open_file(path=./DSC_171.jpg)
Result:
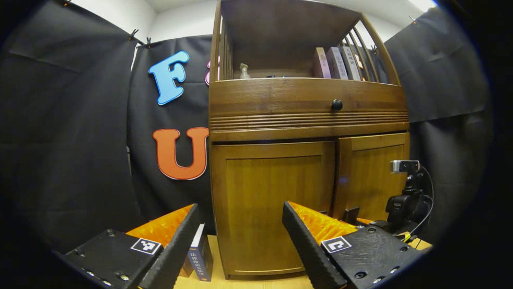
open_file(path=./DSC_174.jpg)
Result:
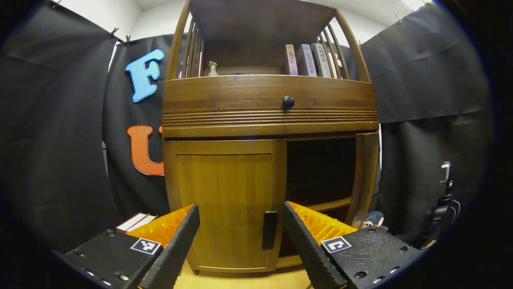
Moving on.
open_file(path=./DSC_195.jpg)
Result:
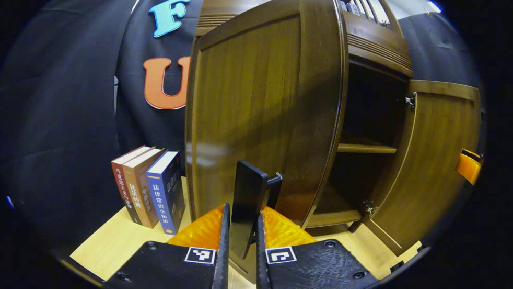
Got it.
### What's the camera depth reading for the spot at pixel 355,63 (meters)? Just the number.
0.256

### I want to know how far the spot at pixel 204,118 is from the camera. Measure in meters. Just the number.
0.233

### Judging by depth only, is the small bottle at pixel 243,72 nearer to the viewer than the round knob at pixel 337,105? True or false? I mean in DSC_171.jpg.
False.

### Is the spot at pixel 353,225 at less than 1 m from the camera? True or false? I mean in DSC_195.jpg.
True.

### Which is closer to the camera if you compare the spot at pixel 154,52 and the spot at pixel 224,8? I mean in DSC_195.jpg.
spot at pixel 224,8

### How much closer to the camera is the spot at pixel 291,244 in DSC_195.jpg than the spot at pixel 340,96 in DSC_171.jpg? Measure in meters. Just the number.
0.257

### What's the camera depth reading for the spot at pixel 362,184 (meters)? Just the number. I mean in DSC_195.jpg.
0.457

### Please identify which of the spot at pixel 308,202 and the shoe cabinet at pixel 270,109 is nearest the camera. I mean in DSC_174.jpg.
shoe cabinet at pixel 270,109

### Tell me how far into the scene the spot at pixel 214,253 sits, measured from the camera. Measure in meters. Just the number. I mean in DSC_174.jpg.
0.371

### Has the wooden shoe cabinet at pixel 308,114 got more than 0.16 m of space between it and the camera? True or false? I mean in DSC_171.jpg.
True.

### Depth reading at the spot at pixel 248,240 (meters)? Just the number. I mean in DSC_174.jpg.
0.374

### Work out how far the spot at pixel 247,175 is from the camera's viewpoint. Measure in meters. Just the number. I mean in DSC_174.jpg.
0.348

